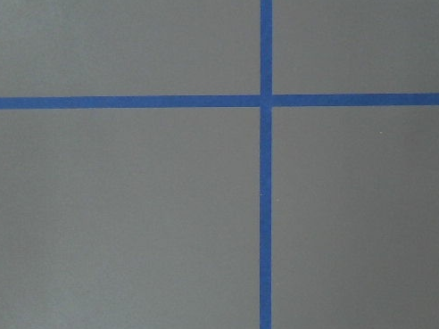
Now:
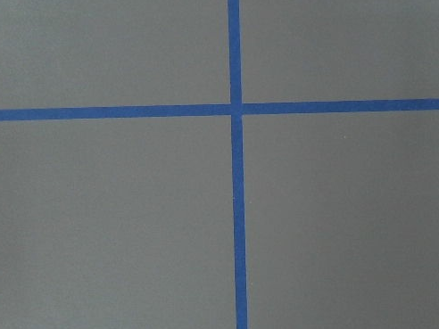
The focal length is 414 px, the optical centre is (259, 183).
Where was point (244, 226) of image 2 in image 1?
[270, 223]
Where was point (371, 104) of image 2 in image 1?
[410, 98]
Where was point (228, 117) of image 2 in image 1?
[257, 109]
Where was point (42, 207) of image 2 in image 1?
[62, 198]
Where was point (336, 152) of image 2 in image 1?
[371, 149]
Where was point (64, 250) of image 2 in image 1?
[85, 244]
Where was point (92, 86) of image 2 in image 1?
[115, 73]
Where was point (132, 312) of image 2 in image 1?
[153, 309]
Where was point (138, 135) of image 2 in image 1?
[163, 127]
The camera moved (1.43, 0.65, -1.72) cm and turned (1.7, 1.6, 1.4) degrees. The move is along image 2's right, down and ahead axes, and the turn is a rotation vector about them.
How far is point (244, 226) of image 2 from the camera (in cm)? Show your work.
Same point in image 1: (270, 223)
Lens distortion: small
Corrected for the turn = (270, 223) rotated by (-1.7, -1.6, -1.4) degrees = (260, 235)
Disparity in x = 260 - 244 = 16 px
Pixels from centre = 260 - 259 = 1 px
Depth = (focal length * move right - pixels from centre * move ahead) / disparity = (414 * 1.43 - 1 * (-1.72)) / 16 = (592.02 - (-1.72)) / 16 = 593.74 / 16 = 37.1 cm
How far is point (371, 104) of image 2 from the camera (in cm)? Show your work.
Same point in image 1: (410, 98)
Lens distortion: small
Corrected for the turn = (410, 98) rotated by (-1.7, -1.6, -1.4) degrees = (394, 108)
Disparity in x = 394 - 371 = 23 px
Pixels from centre = 394 - 259 = 135 px
Depth = (focal length * move right - pixels from centre * move ahead) / disparity = (414 * 1.43 - 135 * (-1.72)) / 23 = (592.02 - (-232.2)) / 23 = 824.22 / 23 = 35.8 cm
